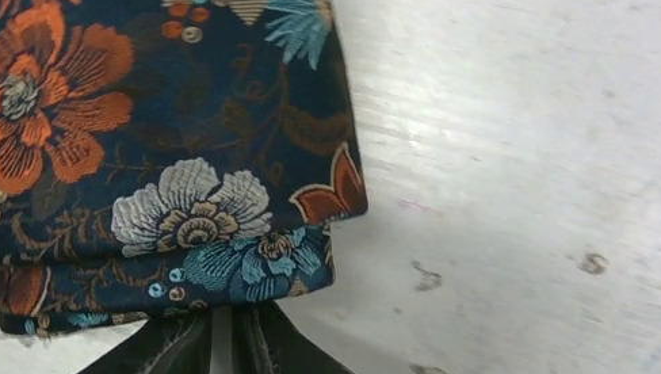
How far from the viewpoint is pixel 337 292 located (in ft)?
0.487

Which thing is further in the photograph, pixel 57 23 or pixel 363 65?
pixel 363 65

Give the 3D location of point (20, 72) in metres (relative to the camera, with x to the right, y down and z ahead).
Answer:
(-0.051, -0.019, 0.091)

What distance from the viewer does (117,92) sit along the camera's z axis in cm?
9.4

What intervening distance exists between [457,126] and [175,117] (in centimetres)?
7.7

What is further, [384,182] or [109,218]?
[384,182]

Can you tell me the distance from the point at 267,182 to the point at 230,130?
0.037ft

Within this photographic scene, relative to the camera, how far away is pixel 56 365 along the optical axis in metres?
0.150

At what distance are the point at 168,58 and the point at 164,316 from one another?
48 millimetres

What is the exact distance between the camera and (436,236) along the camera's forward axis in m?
0.148

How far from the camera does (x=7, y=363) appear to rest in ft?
0.496

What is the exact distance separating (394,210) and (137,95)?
0.075 meters

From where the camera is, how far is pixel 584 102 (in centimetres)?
14.8

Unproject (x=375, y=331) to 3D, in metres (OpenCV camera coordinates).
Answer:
(0.011, 0.036, 0.147)

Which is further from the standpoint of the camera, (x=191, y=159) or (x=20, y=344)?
(x=20, y=344)

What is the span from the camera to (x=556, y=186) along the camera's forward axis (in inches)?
5.81

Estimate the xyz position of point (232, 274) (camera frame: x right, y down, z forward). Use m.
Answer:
(-0.019, 0.017, 0.113)

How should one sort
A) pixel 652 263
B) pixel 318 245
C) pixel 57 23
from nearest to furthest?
pixel 57 23, pixel 318 245, pixel 652 263

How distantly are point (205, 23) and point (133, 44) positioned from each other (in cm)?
1.3

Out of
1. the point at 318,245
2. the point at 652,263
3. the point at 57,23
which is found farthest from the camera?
the point at 652,263

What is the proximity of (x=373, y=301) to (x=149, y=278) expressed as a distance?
0.061 metres

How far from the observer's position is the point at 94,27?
93 millimetres

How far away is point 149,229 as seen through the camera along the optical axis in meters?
0.095
